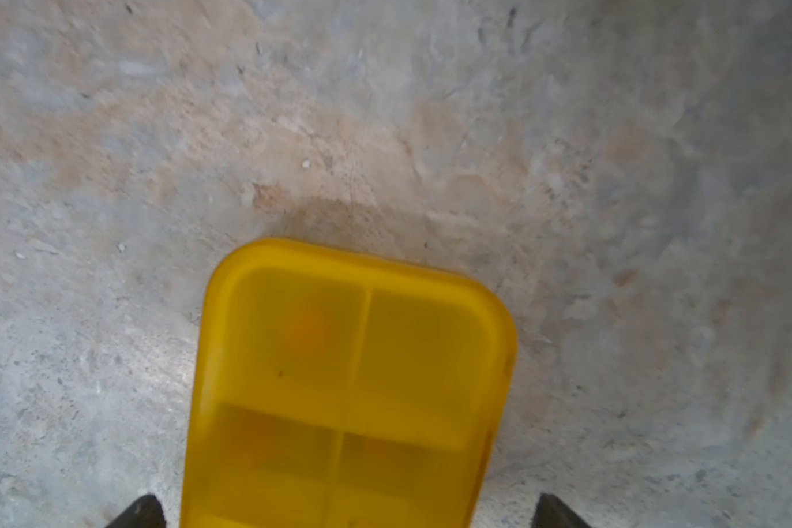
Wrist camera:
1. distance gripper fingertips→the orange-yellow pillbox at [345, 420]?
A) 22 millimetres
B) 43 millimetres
A
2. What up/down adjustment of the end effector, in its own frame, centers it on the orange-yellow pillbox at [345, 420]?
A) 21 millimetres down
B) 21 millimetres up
B
